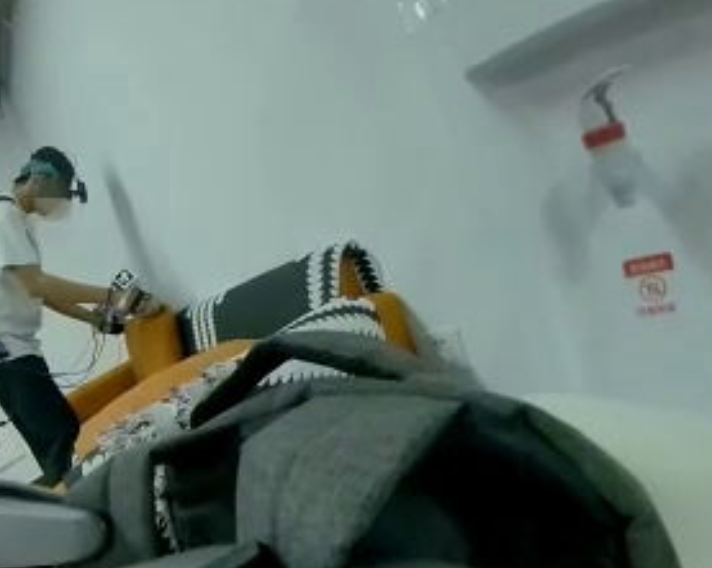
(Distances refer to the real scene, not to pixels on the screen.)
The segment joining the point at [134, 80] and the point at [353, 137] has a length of 85 cm.
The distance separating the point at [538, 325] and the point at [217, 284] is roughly 93 cm.
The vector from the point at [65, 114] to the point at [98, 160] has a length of 40 cm.
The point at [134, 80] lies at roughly 106 cm from the camera.
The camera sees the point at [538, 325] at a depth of 61 cm.
